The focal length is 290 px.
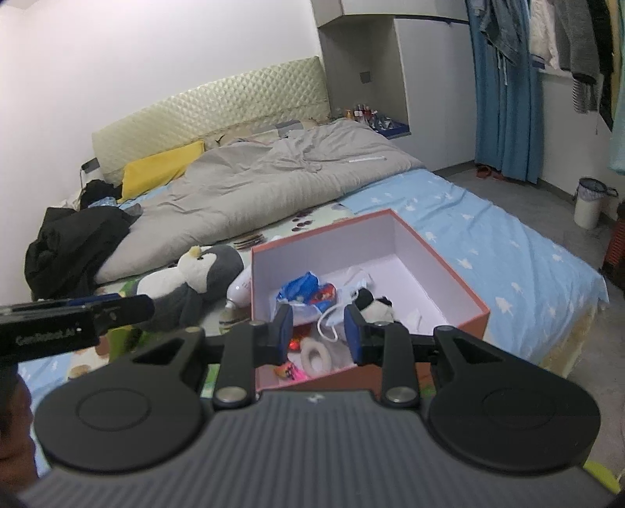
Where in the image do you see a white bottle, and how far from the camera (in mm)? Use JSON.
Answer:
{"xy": [242, 289], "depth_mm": 580}

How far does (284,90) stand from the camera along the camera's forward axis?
187.3cm

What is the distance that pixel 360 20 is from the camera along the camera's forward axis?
5.111 feet

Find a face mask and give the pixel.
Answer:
[352, 289]

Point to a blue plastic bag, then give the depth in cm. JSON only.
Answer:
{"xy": [301, 287], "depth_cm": 53.0}

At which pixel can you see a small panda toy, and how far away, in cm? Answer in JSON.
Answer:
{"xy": [371, 305], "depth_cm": 40.7}

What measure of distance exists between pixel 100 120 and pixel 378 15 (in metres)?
2.113

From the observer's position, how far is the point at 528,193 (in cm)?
176.6

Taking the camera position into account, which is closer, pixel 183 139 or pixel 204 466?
pixel 204 466

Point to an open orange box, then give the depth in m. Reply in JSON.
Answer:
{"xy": [441, 270], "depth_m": 0.428}

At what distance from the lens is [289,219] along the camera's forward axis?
88.7 cm

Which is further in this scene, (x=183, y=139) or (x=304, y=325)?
(x=183, y=139)

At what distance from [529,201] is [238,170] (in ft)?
6.403

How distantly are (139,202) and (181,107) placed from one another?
2.630 ft

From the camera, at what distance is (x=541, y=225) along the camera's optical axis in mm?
1458

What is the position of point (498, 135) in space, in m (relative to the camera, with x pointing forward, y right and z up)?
(1.899, 1.463, 0.865)

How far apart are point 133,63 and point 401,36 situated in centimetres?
190.3

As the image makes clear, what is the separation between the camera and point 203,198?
1011 millimetres

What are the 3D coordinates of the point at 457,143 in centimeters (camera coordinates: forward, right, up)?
(207.5, 113.7, 80.8)

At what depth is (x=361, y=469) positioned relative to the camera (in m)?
0.036

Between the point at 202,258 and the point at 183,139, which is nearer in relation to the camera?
the point at 202,258

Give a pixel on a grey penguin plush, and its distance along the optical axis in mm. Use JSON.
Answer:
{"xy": [195, 279], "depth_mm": 572}

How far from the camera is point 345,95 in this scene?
204.4 cm
